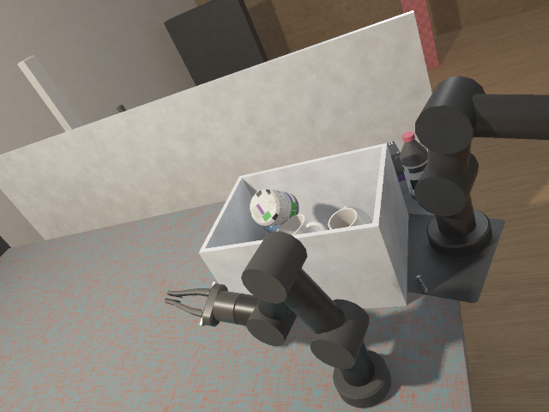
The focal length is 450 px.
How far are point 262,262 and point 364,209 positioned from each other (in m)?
0.56

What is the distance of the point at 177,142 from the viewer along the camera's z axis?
1731 millimetres

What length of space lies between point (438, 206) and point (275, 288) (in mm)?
440

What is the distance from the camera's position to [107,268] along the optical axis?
61.44 inches

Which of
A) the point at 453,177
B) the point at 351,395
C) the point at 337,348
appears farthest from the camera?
the point at 453,177

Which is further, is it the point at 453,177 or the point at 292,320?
the point at 453,177

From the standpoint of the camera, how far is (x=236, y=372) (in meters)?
0.97

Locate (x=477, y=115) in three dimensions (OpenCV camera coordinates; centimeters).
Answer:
(35.9, -16.0, 79.1)

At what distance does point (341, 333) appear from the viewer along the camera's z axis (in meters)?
0.71

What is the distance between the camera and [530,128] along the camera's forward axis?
77.2 cm

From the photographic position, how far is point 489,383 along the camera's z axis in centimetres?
140.4

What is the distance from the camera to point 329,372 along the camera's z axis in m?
0.87

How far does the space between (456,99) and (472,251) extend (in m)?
0.35

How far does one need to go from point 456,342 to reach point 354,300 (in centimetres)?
21.9

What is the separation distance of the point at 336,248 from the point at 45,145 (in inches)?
60.14

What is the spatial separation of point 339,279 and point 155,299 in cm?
61.8

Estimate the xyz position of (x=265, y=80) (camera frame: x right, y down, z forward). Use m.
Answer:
(-0.030, -0.420, 1.497)

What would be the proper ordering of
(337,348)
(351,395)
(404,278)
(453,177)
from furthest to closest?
(404,278) → (453,177) → (351,395) → (337,348)

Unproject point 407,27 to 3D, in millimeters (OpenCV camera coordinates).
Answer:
(385, -518, 1302)

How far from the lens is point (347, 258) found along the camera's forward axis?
2.911 feet

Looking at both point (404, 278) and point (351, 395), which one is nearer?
point (351, 395)

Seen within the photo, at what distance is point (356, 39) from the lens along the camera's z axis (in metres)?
1.35
